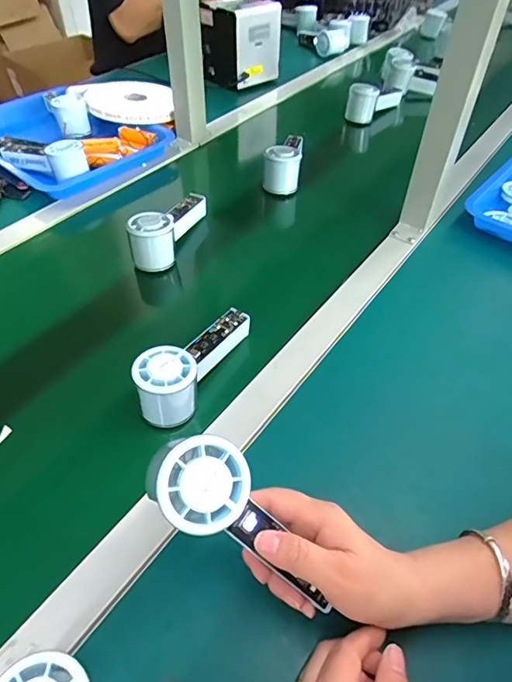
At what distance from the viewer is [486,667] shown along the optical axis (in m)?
0.306

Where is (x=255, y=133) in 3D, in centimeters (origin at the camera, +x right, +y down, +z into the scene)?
(-0.1, -47.1, 105.4)

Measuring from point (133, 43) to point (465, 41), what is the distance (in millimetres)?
890

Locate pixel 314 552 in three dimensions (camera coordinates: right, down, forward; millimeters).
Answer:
(36, 132, 289)

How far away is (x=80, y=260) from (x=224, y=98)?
0.509 meters

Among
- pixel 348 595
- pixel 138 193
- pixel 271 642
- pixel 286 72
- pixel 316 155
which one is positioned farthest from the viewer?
pixel 316 155

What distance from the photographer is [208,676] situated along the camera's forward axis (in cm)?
31.8

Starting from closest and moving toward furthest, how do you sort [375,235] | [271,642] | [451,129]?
[271,642] → [451,129] → [375,235]

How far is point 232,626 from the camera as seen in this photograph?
0.334 m

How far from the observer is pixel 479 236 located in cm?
65.8

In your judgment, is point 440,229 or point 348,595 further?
point 440,229

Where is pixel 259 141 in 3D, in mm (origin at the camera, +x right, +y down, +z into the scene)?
(8, -456, 1060)

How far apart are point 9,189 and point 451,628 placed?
774 millimetres

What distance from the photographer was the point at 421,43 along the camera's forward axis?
3.932 ft

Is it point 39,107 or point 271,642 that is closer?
point 271,642

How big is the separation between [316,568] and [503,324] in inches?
20.52

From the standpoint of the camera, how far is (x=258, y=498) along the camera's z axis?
0.328 meters

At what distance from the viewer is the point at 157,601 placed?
334 mm

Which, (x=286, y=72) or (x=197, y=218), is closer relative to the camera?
(x=197, y=218)

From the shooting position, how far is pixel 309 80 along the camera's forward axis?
3.926 feet

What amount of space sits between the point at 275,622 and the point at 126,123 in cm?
76.4

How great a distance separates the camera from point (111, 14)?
108.2cm

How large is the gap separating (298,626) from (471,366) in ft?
1.824
